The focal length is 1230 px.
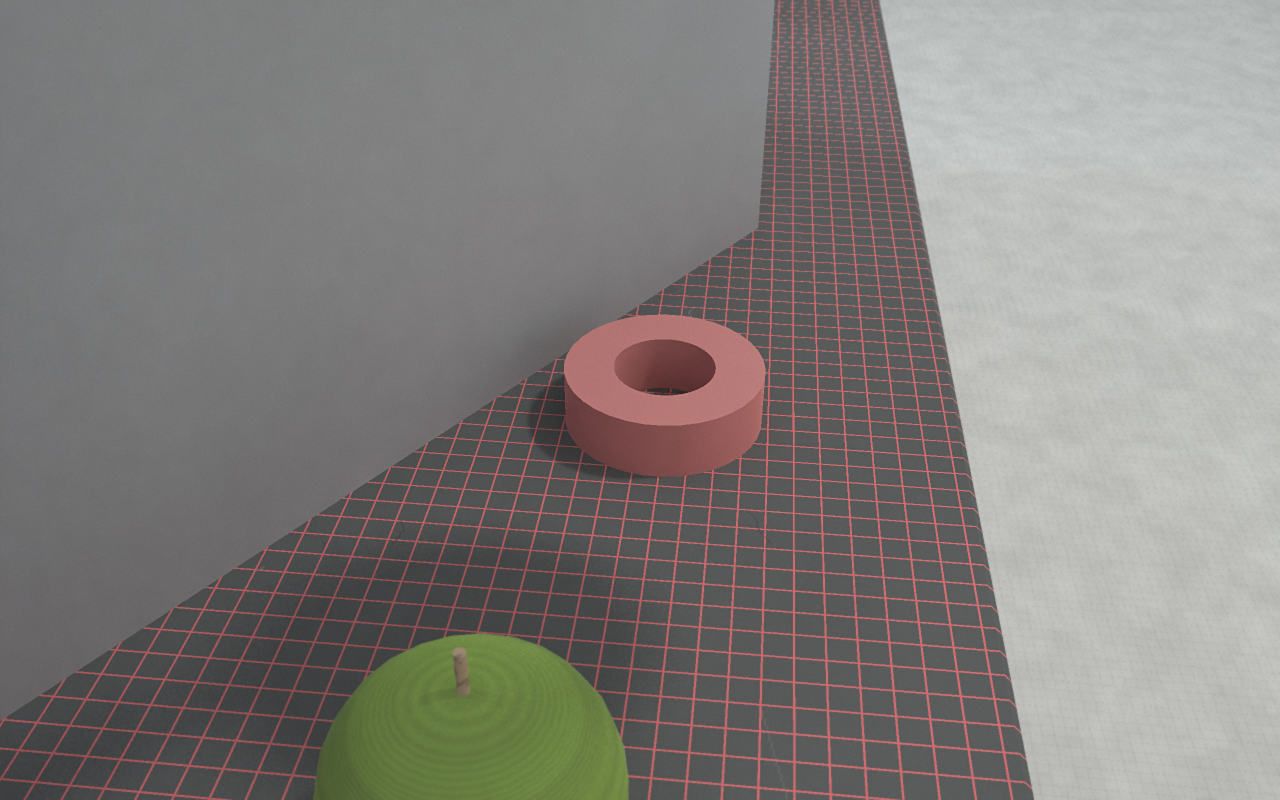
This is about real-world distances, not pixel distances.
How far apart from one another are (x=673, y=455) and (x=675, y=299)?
0.347 feet

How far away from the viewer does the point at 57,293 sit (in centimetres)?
26.2

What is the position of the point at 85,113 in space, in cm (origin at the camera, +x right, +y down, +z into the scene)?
(-11.4, -5.9, 25.3)

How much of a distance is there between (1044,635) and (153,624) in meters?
1.07

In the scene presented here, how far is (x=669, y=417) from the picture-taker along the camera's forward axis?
0.36 meters

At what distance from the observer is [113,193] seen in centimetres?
26.4

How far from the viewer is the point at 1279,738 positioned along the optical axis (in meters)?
1.13

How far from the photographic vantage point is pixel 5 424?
264 millimetres

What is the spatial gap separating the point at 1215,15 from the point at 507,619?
307.3 cm

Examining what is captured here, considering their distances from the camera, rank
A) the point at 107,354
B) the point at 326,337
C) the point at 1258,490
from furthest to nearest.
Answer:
the point at 1258,490 → the point at 326,337 → the point at 107,354

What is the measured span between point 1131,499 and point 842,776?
4.086 ft

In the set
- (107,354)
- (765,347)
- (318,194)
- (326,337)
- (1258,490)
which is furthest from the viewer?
(1258,490)

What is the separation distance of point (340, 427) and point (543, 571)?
71 mm

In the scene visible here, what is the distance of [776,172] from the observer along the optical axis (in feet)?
1.80

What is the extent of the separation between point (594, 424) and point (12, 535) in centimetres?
15.9

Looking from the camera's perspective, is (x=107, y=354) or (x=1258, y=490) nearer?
(x=107, y=354)

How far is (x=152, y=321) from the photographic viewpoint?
28.4 cm

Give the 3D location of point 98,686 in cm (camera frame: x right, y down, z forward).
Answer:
(-13.2, 7.0, 29.9)

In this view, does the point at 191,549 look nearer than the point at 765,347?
Yes

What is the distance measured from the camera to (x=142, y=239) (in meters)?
0.27

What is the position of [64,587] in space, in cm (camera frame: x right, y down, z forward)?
(-13.6, 4.4, 29.1)

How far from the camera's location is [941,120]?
2340mm
